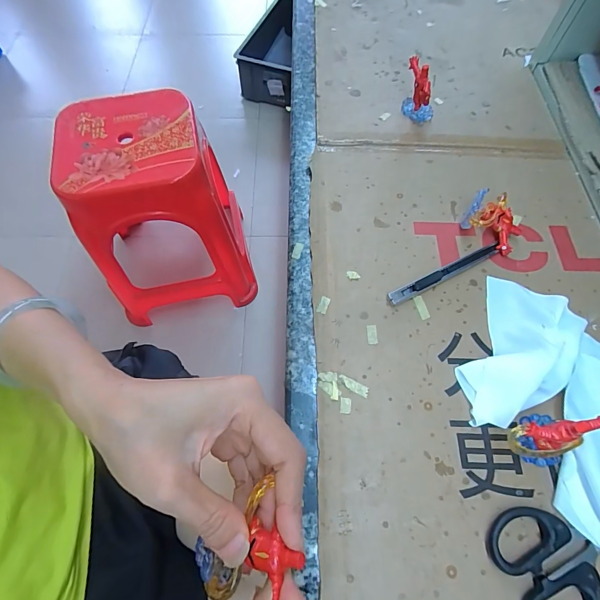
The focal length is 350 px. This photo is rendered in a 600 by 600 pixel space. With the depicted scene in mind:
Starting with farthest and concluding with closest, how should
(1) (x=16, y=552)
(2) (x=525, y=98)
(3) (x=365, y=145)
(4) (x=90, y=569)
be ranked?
1. (2) (x=525, y=98)
2. (3) (x=365, y=145)
3. (4) (x=90, y=569)
4. (1) (x=16, y=552)

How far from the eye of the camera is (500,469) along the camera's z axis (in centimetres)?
24.3

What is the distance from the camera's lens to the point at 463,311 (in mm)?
295

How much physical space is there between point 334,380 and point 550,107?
0.41 meters

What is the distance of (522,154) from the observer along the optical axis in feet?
1.24

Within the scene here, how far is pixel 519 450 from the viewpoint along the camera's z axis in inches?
8.95

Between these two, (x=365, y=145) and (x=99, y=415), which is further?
(x=365, y=145)

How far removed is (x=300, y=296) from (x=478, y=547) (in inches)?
8.38

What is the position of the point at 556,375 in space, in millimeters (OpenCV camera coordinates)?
(186, 55, 254)

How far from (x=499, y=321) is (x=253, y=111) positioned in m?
1.58

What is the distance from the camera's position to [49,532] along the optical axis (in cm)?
25.7

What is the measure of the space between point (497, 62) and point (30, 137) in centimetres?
196.6

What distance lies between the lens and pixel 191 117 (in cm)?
78.9

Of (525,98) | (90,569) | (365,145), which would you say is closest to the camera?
(90,569)

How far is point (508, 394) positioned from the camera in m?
0.25

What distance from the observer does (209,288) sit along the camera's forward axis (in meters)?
0.97

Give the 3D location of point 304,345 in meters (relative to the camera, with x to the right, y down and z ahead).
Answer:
(0.004, 0.037, 0.287)

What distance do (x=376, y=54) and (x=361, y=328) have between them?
37.8 cm

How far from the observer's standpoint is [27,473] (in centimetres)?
26.1

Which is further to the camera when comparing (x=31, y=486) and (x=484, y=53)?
(x=484, y=53)

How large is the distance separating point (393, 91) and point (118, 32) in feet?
7.68

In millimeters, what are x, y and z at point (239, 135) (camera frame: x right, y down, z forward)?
(-259, -705, 1504)
